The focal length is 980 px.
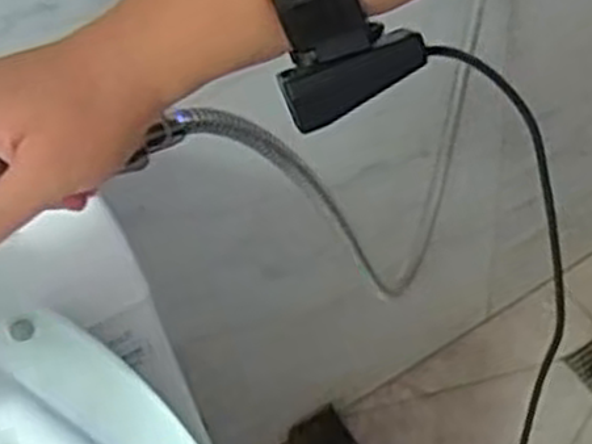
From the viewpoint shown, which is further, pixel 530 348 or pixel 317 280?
pixel 530 348

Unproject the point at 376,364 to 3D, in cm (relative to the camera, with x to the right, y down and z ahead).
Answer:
(10.5, 18.6, 128.4)

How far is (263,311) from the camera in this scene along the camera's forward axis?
1.072m

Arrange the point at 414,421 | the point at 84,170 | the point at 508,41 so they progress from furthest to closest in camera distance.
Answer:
the point at 414,421 > the point at 508,41 > the point at 84,170

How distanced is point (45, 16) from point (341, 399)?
784 millimetres

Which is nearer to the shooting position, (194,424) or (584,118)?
(194,424)

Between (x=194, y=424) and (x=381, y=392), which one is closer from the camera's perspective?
(x=194, y=424)

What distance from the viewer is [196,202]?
2.999 ft

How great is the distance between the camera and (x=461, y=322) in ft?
4.469

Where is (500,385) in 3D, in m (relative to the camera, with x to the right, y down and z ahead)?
(0.283, 0.226, 1.349)

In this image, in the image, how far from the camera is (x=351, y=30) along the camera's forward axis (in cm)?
43.8

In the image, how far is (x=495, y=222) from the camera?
1.246 metres

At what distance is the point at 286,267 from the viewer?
1057 mm

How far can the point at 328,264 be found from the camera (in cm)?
109.3

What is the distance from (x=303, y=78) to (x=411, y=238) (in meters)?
0.677

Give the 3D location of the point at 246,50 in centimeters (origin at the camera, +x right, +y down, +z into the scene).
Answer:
(-2.2, -7.4, 42.9)

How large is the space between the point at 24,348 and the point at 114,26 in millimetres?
285

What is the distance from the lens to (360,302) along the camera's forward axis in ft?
3.838

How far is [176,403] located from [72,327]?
0.103 m

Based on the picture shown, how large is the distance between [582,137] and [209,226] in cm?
54.5

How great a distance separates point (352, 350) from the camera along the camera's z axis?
122.2cm

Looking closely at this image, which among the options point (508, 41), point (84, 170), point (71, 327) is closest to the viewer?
point (84, 170)

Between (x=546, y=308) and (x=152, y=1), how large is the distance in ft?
3.618
